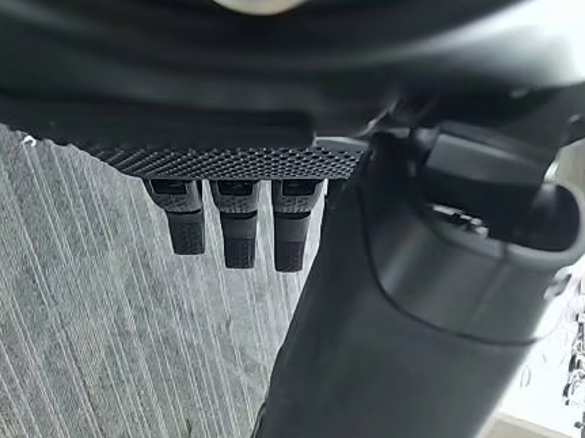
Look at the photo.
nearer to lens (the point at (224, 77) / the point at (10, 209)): the point at (224, 77)
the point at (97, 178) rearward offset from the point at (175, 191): 477 mm
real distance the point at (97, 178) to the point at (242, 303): 387 mm
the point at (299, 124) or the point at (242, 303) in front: the point at (299, 124)
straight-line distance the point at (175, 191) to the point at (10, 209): 527 mm
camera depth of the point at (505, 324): 60 mm
